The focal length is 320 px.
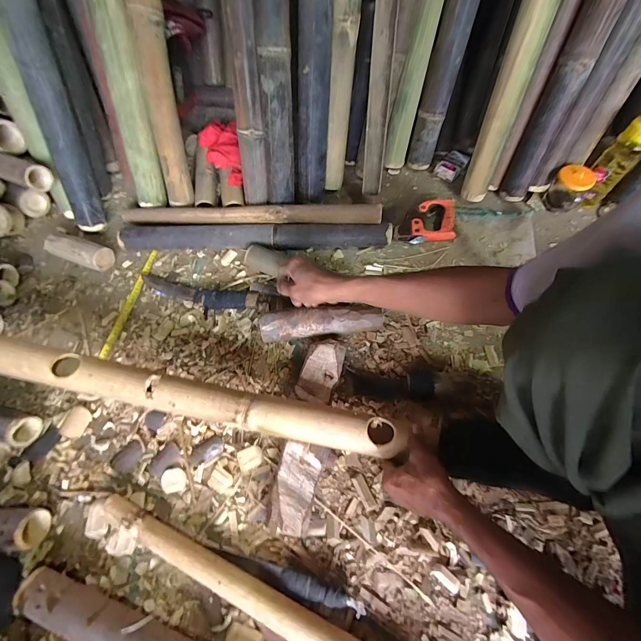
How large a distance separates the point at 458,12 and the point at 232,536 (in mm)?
1177

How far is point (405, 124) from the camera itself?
81.8 centimetres

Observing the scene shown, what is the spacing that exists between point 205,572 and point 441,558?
0.365 metres

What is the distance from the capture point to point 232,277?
0.751 m

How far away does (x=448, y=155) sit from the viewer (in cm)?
87.7

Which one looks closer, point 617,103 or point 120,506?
point 120,506

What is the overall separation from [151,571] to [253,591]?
7.01 inches

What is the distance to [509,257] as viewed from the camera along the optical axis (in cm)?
75.0

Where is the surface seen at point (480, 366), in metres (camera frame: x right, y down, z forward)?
(0.322, 0.092, 0.638)

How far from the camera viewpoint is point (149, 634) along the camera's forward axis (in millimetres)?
444

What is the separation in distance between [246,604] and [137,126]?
92.1cm

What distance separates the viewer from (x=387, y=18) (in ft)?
1.917

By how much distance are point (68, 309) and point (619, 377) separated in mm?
931

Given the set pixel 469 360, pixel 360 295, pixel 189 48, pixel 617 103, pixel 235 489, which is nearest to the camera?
pixel 360 295

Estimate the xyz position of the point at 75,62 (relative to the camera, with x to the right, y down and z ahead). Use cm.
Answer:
(-53.9, -56.7, 69.7)

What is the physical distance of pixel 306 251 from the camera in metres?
0.779

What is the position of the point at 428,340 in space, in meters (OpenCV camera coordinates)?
(0.229, 0.043, 0.672)

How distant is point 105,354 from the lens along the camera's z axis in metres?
0.678

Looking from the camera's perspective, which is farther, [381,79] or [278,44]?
[381,79]

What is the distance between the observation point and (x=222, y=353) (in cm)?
66.9

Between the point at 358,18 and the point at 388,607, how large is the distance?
1.037 meters

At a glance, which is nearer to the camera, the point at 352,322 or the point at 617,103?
the point at 352,322

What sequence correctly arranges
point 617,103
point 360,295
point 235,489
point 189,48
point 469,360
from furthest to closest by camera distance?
point 189,48, point 617,103, point 469,360, point 235,489, point 360,295
